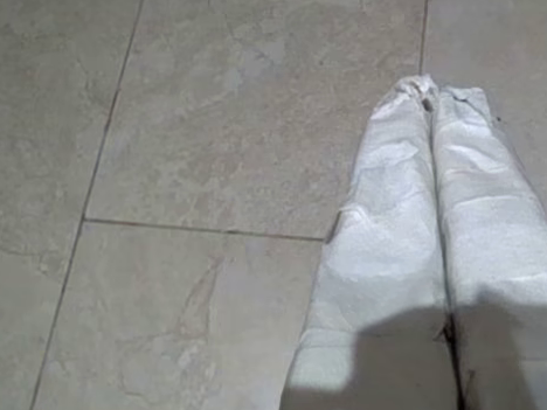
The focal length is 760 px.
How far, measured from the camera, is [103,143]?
88.7 cm

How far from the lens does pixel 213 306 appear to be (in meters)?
0.79

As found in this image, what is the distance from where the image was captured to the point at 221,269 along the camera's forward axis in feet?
2.62

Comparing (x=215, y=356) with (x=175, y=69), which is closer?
(x=215, y=356)

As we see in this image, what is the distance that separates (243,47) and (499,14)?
0.30 metres

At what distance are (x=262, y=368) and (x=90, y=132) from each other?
1.132 ft

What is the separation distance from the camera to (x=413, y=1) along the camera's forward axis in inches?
34.27

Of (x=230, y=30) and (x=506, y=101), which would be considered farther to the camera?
(x=230, y=30)

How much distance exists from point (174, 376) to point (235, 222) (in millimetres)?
167

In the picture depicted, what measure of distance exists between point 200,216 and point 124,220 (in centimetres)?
8.4

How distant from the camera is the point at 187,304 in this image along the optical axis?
0.79 m

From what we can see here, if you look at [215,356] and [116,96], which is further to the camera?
[116,96]

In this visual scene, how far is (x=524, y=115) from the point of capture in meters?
0.79

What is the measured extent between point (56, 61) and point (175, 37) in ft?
0.48

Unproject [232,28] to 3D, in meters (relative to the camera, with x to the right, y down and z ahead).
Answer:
(-0.050, -0.213, 0.910)

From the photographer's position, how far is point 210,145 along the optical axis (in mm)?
858

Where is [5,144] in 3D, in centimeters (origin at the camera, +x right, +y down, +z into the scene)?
(-30.9, -7.3, 91.4)

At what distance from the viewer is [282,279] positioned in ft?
2.56

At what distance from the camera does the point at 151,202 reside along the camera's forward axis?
33.32 inches

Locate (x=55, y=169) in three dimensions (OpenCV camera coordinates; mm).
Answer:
(-245, -42, 888)

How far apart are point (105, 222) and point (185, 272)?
112 mm
